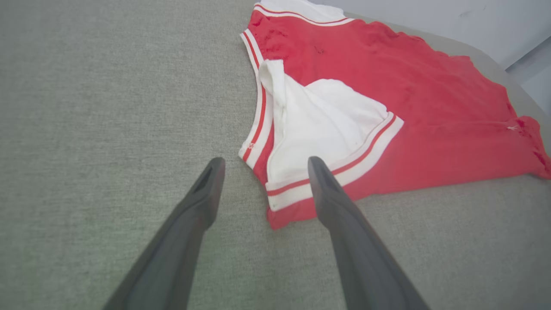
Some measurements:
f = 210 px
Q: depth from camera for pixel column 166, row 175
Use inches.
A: about 5.8 in
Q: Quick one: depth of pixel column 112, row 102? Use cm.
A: about 16.4 cm
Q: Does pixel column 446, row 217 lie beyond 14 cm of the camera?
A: yes
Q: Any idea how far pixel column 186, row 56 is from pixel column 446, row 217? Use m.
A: about 0.300 m
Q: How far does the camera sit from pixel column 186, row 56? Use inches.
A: about 8.2 in
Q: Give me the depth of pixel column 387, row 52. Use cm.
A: about 30.9 cm
